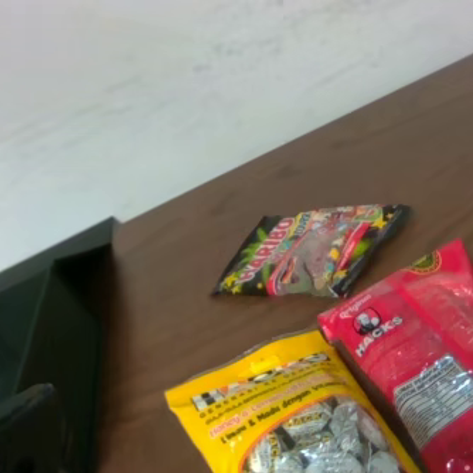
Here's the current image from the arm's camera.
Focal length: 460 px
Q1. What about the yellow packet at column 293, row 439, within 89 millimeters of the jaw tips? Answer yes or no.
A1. no

